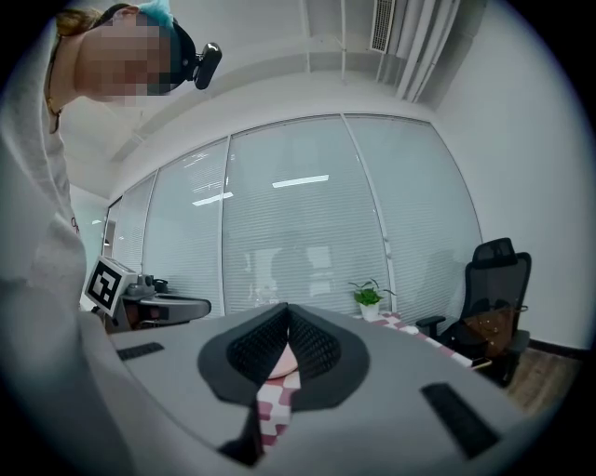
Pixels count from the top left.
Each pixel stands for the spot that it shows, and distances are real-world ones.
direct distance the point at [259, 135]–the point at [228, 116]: 62.4 centimeters.
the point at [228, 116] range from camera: 121.6 centimeters.
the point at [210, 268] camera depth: 91.5 centimeters.
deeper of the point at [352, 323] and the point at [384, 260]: The point at [384, 260].
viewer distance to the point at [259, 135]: 109.3 centimeters.
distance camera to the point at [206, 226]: 98.2 centimeters.
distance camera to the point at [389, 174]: 86.4 centimeters.
